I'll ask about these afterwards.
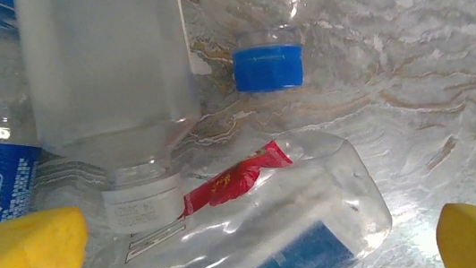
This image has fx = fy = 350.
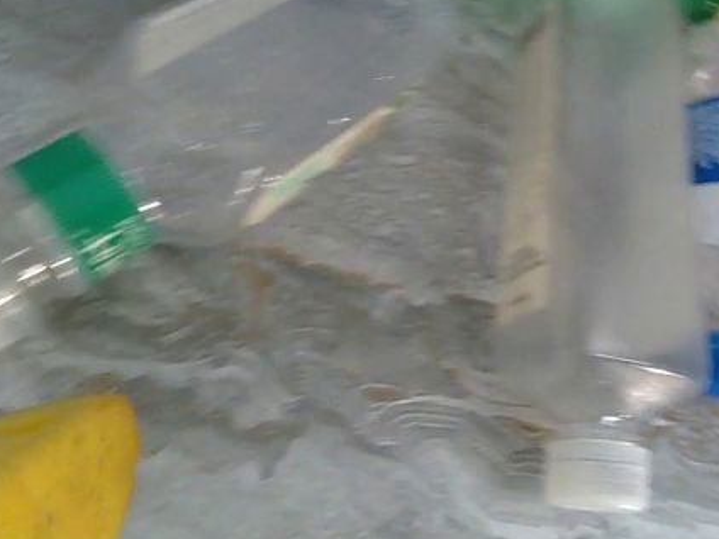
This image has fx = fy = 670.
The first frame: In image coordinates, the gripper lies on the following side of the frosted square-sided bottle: right.
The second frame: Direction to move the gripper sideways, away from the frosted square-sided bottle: left.
